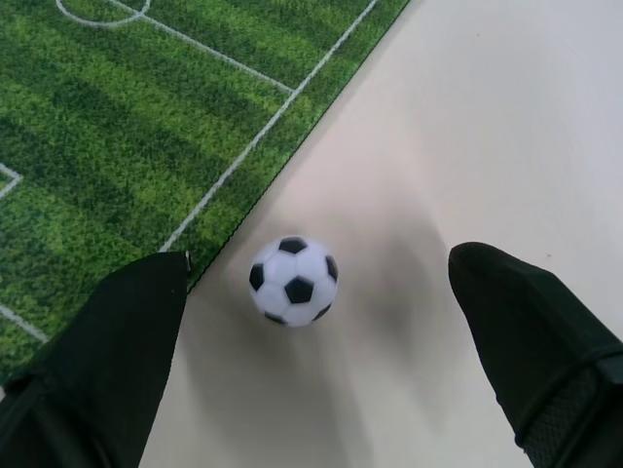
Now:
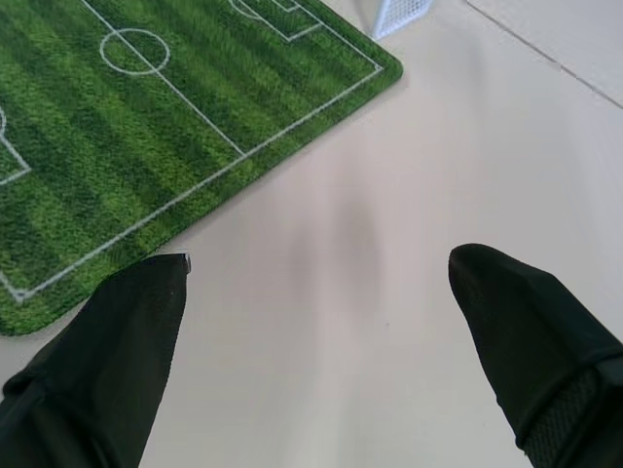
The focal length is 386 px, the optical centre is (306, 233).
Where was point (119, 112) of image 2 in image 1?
[113, 76]
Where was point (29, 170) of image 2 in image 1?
[21, 178]
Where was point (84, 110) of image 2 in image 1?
[66, 84]
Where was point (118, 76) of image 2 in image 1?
[94, 32]
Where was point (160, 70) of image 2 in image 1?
[146, 13]
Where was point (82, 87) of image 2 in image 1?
[51, 55]
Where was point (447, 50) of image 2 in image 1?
out of view
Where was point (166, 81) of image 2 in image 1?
[160, 24]
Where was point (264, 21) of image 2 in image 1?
out of view
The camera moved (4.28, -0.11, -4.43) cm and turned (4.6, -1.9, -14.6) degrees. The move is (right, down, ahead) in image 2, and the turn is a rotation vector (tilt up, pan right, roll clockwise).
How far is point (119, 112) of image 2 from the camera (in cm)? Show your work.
In image 1: (113, 76)
Lens distortion: small
With the camera's turn undone = (113, 76) rotated by (-4.6, 1.9, 14.6) degrees = (174, 73)
Shift in x = 174 - 119 = 55 px
Pixels from centre = 174 - 306 = -132 px
Depth = (focal length * move right - pixels from centre * move ahead) / shift = (386 * 4.28 - (-132) * (-4.43)) / 55 = (1652.08 - 584.76) / 55 = 1067.32 / 55 = 19.4 cm
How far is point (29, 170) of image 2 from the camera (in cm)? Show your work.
In image 1: (21, 178)
Lens distortion: small
With the camera's turn undone = (21, 178) rotated by (-4.6, 1.9, 14.6) degrees = (62, 144)
Shift in x = 62 - 29 = 33 px
Pixels from centre = 62 - 306 = -244 px
Depth = (focal length * move right - pixels from centre * move ahead) / shift = (386 * 4.28 - (-244) * (-4.43)) / 33 = (1652.08 - 1080.92) / 33 = 571.16 / 33 = 17.3 cm
